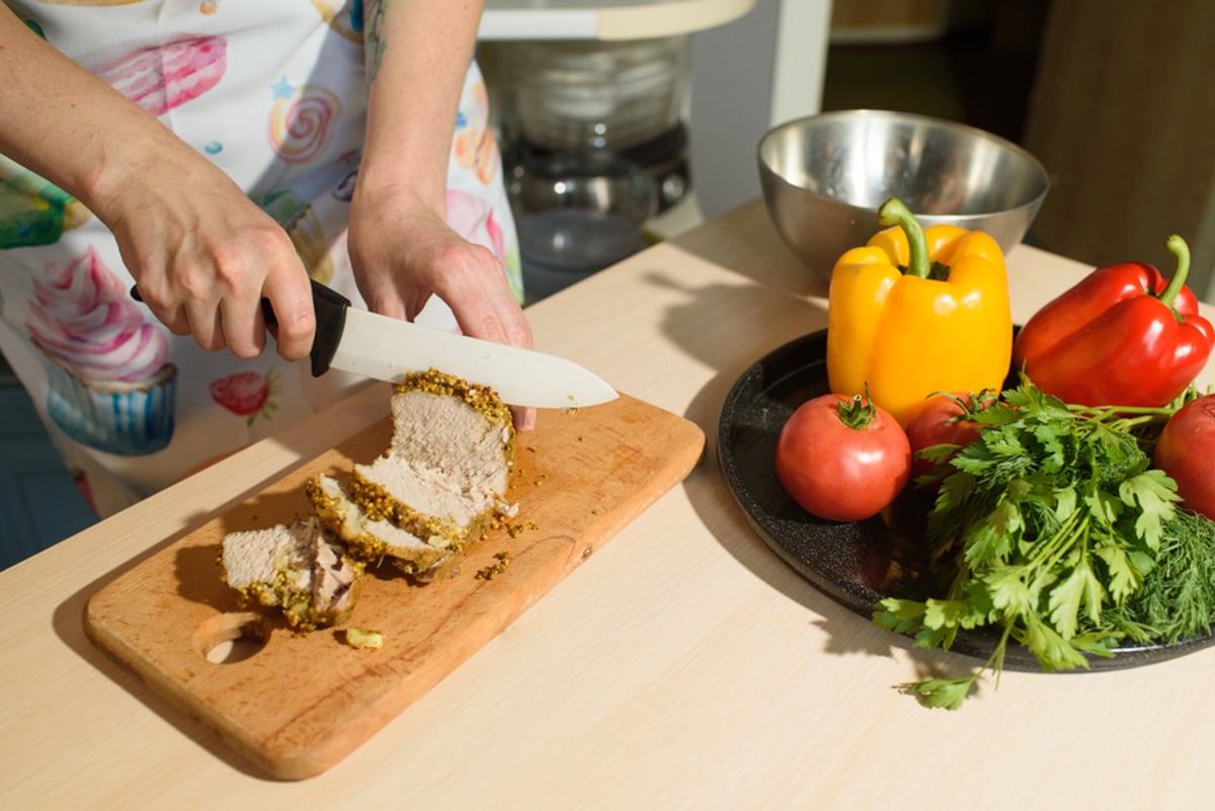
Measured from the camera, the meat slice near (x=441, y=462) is 0.78 m away.
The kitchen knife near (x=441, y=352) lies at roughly 0.80 m from the camera.
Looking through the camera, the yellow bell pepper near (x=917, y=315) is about 0.83 m away.
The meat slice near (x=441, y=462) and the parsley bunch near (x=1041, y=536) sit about 0.32 m from each other.
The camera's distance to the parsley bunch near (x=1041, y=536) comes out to 0.69 m.
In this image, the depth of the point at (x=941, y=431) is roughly 0.78 m.
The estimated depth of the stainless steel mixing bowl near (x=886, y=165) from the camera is 1.04 m.
